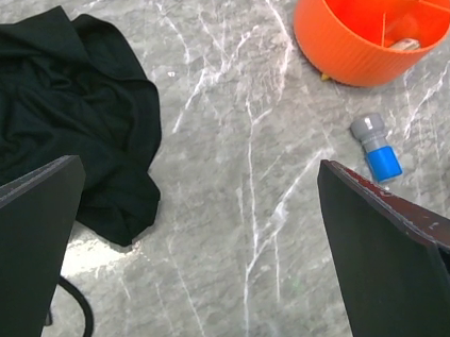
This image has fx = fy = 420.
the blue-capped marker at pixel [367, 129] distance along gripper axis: 185 millimetres
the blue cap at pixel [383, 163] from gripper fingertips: 321 millimetres
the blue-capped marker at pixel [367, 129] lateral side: Right
